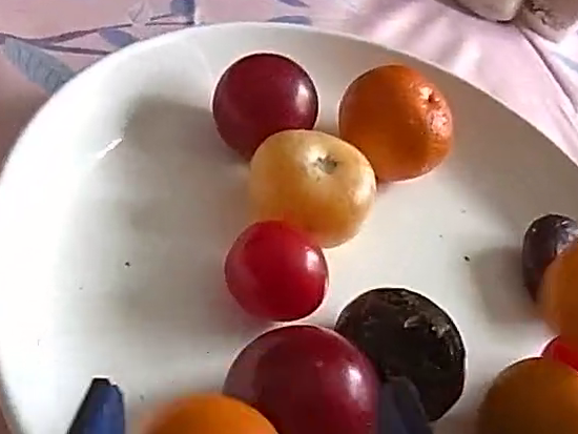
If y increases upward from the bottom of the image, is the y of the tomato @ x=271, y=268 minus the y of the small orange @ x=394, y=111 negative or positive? negative
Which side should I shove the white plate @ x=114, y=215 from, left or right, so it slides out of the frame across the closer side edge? right
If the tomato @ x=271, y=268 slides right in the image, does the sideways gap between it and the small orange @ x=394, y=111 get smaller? yes
